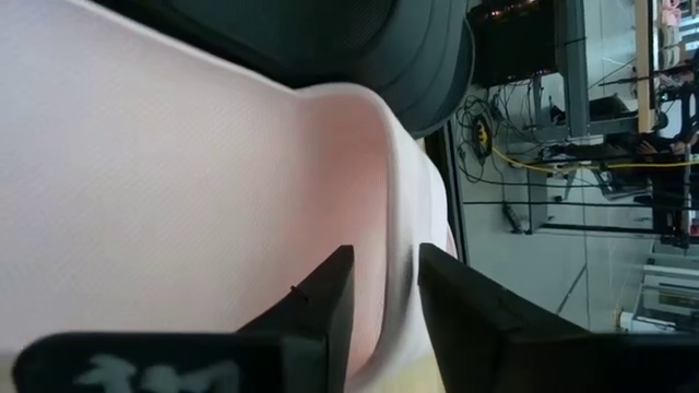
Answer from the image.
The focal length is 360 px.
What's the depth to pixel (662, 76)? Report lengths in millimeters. I'd estimate 1923 millimeters.
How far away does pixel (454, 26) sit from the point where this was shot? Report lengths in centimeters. Close to 14.8 centimeters.
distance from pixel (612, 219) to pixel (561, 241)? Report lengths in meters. Estimated: 0.873 meters.
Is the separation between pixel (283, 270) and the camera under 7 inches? yes
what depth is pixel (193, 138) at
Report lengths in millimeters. Roughly 118 millimeters.
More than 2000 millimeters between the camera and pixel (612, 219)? yes
